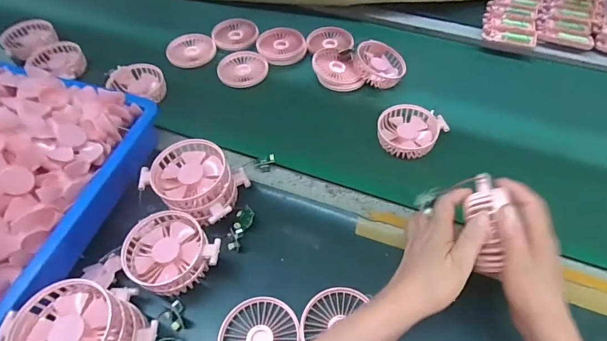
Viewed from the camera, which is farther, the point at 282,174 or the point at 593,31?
the point at 593,31

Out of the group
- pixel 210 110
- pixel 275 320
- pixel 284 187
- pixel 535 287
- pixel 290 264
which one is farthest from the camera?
pixel 210 110

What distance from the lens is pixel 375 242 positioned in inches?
18.71

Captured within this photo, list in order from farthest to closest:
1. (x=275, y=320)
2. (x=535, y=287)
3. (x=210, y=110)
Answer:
(x=210, y=110), (x=275, y=320), (x=535, y=287)

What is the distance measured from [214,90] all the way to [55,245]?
1.115ft

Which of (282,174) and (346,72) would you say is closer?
(282,174)

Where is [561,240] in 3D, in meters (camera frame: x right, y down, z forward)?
(0.405, 0.109, 0.569)

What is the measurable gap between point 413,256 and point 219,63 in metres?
0.50

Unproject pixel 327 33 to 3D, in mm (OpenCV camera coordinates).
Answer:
(48, -264, 735)

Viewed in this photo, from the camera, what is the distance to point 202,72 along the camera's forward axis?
0.70 metres

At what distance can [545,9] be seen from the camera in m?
0.72

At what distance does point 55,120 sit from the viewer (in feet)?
1.60

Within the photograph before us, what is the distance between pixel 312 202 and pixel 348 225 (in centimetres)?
5.8

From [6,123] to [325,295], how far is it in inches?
16.02

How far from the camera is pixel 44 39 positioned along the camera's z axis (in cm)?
77.0

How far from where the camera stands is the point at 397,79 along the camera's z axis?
0.63m

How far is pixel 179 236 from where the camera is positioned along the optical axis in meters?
0.45

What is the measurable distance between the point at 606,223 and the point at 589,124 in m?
0.21

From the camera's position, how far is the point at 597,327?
15.37 inches

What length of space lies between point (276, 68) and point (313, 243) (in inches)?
14.27

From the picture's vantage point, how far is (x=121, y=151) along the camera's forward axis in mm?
509

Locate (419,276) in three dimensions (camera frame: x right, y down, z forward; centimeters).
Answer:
(10.3, 9.4, 32.9)
